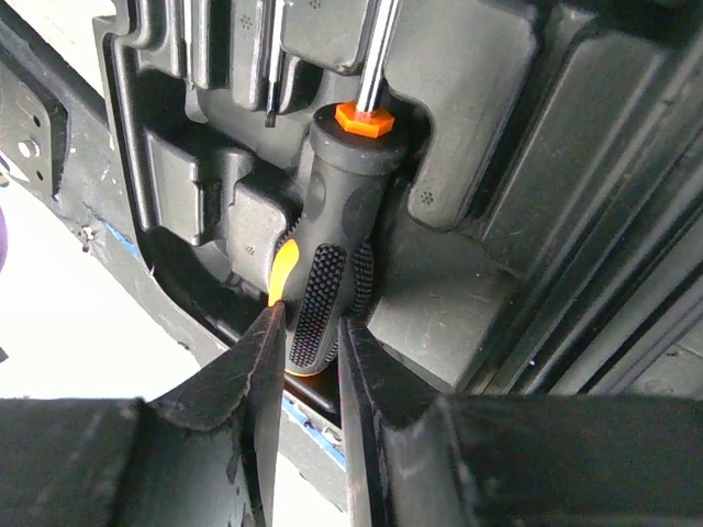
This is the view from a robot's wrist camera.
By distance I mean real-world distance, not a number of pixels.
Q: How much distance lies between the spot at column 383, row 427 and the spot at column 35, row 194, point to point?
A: about 30.0 cm
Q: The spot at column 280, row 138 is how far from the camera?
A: about 14.7 cm
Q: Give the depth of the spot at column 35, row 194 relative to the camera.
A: about 27.9 cm
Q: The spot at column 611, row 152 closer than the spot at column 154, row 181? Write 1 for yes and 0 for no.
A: 1
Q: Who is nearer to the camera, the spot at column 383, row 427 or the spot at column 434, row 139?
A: the spot at column 383, row 427
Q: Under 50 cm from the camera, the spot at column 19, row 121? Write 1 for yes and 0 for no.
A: 1
